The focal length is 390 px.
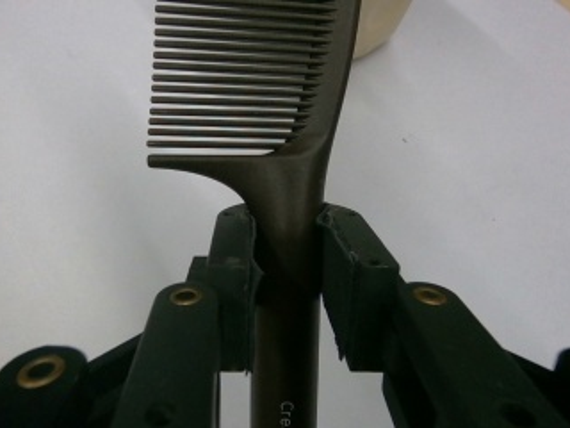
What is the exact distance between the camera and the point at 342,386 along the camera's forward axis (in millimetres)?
182

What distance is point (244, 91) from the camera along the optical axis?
0.315ft

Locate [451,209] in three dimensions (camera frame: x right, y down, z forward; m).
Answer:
(0.091, -0.002, 0.221)

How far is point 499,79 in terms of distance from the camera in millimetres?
257

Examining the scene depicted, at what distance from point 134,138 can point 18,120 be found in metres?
0.07

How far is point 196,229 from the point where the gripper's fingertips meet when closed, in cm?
9.6

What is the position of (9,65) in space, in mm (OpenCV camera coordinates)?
(-163, -88, 215)

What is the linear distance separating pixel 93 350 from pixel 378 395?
0.13m

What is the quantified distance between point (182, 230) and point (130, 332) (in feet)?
0.18

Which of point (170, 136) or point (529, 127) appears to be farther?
point (529, 127)

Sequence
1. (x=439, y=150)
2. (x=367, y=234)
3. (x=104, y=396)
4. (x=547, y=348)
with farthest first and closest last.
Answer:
(x=439, y=150), (x=547, y=348), (x=367, y=234), (x=104, y=396)

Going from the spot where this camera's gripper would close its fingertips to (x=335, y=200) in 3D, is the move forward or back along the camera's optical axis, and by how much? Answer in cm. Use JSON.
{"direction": "forward", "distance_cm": 10.1}

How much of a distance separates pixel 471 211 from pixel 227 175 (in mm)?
172

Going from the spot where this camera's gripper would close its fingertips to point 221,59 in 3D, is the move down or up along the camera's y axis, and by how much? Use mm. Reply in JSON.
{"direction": "up", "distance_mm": 44}

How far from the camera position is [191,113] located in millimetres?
95

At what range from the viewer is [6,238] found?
18.2 cm

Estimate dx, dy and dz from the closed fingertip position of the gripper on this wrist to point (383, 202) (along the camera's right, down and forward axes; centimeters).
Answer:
(5.4, -1.3, 10.4)

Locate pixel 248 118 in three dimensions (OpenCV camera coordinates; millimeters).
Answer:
(-9, -24, 96)

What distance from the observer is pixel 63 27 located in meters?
0.23

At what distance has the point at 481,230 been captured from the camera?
218mm

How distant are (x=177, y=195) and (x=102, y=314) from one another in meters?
0.07

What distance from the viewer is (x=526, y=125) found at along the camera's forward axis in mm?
247

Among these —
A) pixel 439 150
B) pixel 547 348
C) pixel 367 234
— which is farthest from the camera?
pixel 439 150

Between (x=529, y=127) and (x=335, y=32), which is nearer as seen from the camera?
(x=335, y=32)

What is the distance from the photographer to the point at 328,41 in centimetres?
9.6

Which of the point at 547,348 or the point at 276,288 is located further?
the point at 547,348

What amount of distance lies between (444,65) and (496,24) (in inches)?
2.22
